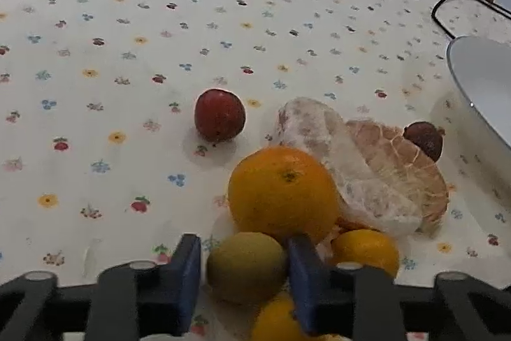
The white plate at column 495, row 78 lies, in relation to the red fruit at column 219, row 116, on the right side of it in the image.
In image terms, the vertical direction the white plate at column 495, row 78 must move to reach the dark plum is down.
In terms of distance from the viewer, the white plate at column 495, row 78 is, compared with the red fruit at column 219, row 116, farther.
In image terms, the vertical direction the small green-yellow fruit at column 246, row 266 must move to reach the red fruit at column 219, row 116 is up.
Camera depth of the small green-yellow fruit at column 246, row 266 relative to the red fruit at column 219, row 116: closer.
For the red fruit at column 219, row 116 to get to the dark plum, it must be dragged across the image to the right.
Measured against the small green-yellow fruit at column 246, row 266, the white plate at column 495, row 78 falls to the right in the image.
